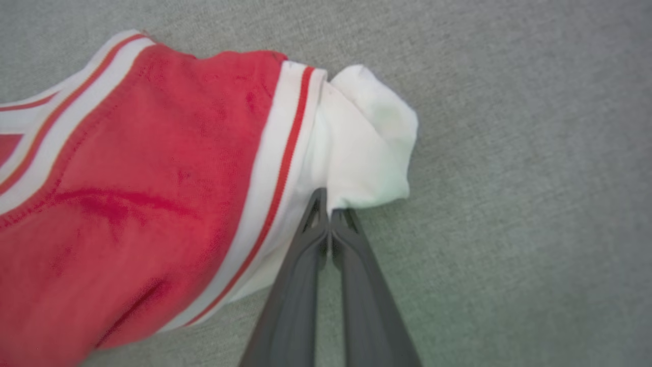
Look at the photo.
The surface at 70,40 is at a depth of 5.0 inches.
The surface at 74,17 sits 5.1 inches from the camera.
The camera's distance to the surface at 59,23 comes out to 5.2 inches.
The surface at 234,20 sits 4.7 inches from the camera.
Going straight from the surface at 74,17 to the surface at 101,25 covers 0.9 inches.
